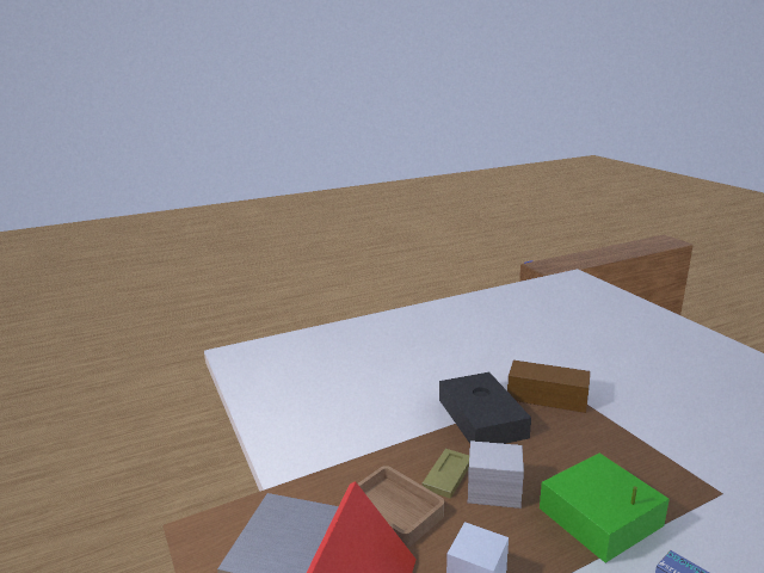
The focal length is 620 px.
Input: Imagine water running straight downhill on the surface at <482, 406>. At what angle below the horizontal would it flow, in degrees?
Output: 0
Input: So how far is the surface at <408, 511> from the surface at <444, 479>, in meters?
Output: 0.07
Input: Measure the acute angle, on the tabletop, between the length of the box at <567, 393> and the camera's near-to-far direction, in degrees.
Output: 70
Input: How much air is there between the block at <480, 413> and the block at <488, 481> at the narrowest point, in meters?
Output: 0.06
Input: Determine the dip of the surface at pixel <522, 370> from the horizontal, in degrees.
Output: 1
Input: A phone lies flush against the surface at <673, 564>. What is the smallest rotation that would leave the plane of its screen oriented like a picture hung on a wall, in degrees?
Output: 90
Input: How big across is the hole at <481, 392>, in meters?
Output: 0.03
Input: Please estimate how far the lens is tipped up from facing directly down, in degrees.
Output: 68
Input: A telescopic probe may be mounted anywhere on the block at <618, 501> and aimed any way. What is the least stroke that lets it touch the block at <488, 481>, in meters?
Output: 0.02
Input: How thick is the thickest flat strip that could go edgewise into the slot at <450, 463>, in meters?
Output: 0.02
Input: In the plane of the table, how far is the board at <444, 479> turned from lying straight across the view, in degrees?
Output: 62
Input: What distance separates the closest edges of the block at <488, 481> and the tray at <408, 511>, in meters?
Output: 0.04
